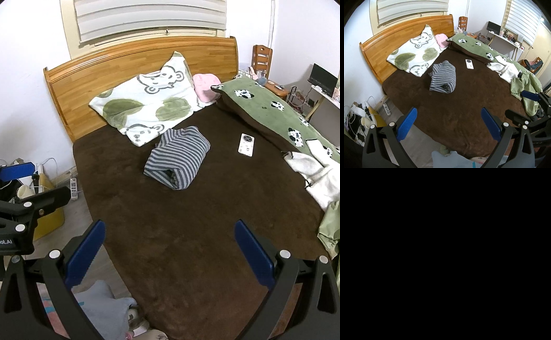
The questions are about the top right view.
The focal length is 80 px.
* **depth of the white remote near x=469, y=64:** 868 millimetres
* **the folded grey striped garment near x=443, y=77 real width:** 201 millimetres
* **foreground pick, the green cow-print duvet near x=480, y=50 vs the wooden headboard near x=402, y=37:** the wooden headboard
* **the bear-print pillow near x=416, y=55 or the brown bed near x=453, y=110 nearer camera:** the brown bed
